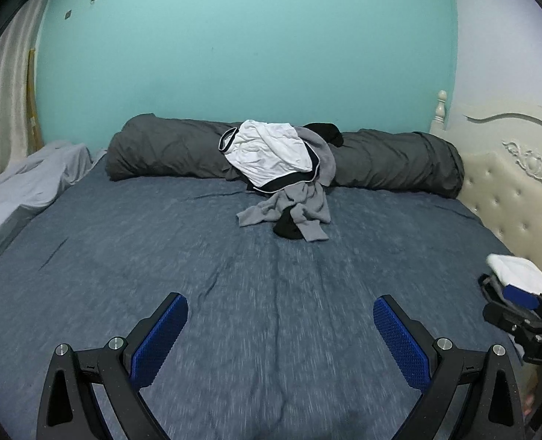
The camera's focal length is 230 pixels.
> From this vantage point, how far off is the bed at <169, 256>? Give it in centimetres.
Roughly 51.9 centimetres from the viewpoint.
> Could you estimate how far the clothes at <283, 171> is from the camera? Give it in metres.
The clothes at <283, 171> sits about 0.820 metres away.
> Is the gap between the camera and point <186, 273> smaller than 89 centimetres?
yes
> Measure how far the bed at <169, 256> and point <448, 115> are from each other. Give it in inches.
Roughly 61.1 inches in a straight line.
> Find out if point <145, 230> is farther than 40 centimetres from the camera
yes
